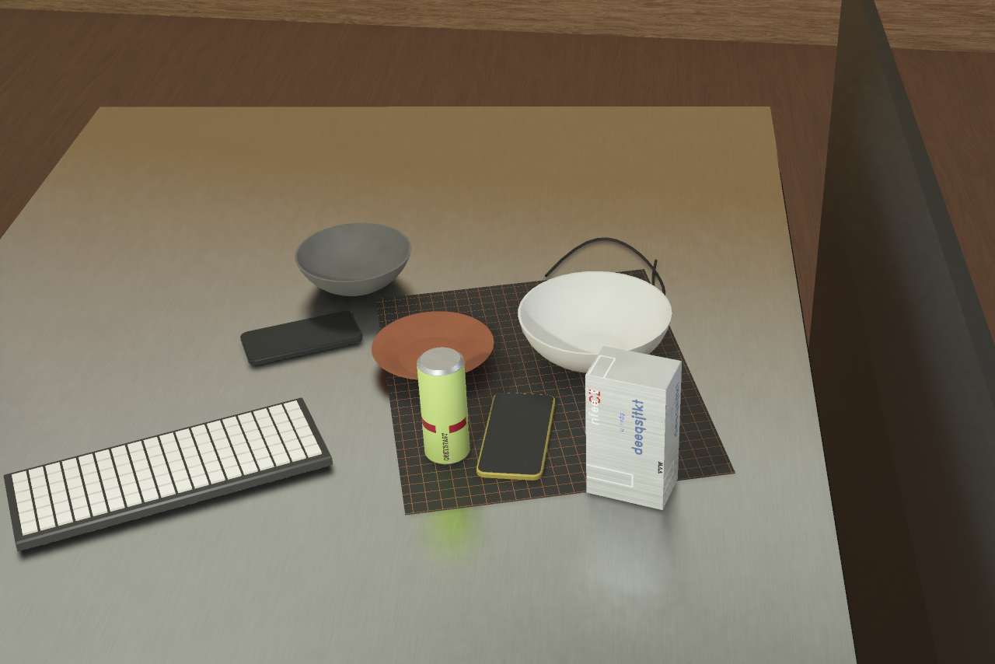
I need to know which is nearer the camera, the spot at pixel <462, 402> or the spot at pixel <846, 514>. spot at pixel <462, 402>
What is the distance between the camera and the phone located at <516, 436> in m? 1.68
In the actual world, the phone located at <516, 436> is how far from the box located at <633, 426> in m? 0.20
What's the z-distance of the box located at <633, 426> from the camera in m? 1.53
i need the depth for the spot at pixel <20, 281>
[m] 2.05
